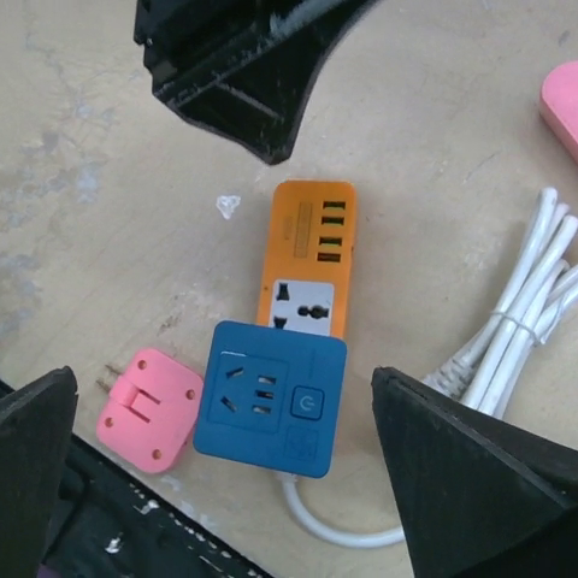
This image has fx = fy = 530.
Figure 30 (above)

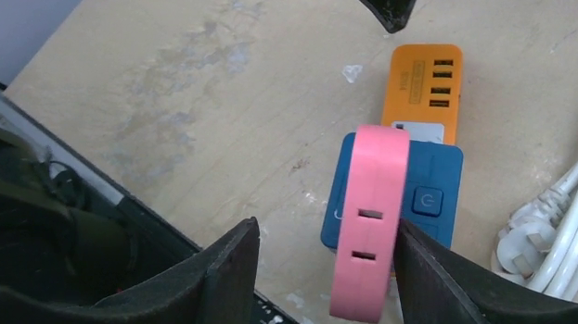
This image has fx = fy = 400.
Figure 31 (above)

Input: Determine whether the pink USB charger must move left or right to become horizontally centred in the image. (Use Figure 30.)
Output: right
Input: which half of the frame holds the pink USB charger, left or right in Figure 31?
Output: right
